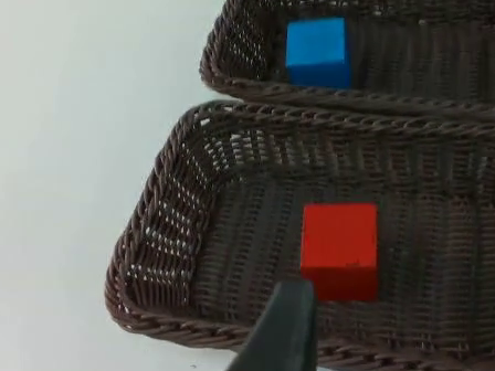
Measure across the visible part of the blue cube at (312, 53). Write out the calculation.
Real span: about 5.1 cm
Edges: (286, 53), (347, 53)
Span in the image = 347 - 286 = 61 px
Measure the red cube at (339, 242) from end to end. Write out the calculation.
Real span: about 6.8 cm
Edges: (339, 203), (339, 300)
Span in the image = 300 - 203 = 97 px
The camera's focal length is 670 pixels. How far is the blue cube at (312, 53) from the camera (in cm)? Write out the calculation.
Distance from the camera = focal length * real span / span in the image = 670 * 5.1 / 61 = 56.0 cm
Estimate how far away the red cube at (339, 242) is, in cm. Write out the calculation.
Distance from the camera = focal length * real span / span in the image = 670 * 6.8 / 97 = 47.0 cm
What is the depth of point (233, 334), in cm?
40.9
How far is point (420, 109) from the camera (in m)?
0.503
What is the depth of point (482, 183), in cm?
50.8
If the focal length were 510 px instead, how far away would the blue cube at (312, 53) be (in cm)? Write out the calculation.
Distance from the camera = focal length * real span / span in the image = 510 * 5.1 / 61 = 42.6 cm
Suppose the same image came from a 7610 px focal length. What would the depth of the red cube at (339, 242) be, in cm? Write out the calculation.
Distance from the camera = focal length * real span / span in the image = 7610 * 6.8 / 97 = 533.5 cm
